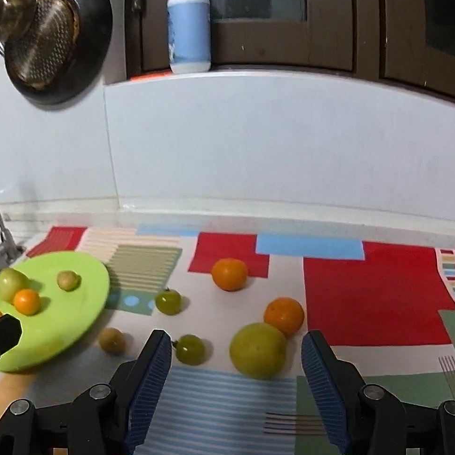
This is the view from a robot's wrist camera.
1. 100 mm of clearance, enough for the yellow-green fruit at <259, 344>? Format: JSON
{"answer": true}
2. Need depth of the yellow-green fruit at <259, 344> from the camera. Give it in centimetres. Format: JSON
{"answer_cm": 22.4}
